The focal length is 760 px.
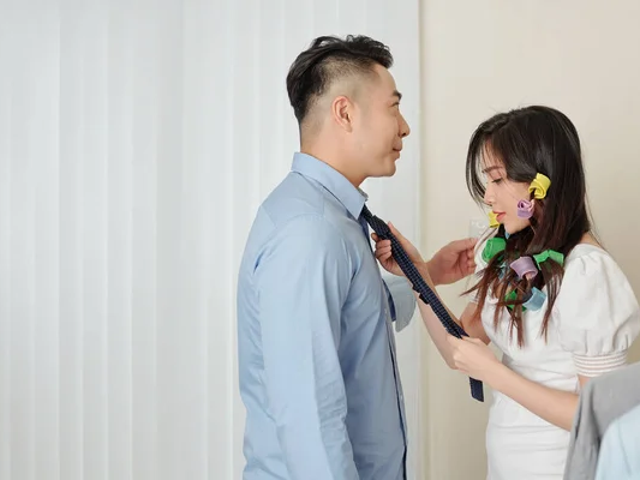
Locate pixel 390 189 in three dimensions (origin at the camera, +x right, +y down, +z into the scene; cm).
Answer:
(24, -17, 261)

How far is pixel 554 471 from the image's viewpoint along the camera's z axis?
1.63 m

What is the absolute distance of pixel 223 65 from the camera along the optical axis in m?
2.51

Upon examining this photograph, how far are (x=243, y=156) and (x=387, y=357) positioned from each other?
3.85 feet

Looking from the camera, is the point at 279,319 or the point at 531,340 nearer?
the point at 279,319

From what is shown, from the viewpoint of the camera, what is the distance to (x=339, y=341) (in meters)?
1.43

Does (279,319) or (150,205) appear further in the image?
(150,205)

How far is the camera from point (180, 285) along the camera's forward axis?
8.19 ft

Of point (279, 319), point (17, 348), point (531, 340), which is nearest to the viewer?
point (279, 319)

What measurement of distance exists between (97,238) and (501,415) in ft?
4.57

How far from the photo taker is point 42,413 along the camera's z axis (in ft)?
7.94

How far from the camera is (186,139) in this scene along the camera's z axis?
2501 mm

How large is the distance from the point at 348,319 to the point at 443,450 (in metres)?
1.44

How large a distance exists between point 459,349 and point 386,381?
0.20 metres

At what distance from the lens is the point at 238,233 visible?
2.52m

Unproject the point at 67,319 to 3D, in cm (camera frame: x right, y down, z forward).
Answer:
(-80, 25, 243)

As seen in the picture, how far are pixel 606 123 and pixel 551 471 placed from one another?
127cm

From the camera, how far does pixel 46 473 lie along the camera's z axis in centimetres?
242

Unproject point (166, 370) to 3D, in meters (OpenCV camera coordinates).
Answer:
(-0.50, 0.42, 2.48)

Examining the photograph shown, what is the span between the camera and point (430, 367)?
2.76 metres

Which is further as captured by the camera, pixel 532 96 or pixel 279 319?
pixel 532 96

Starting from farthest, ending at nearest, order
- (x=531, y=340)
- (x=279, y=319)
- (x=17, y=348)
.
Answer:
(x=17, y=348) → (x=531, y=340) → (x=279, y=319)

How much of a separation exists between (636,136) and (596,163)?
15cm
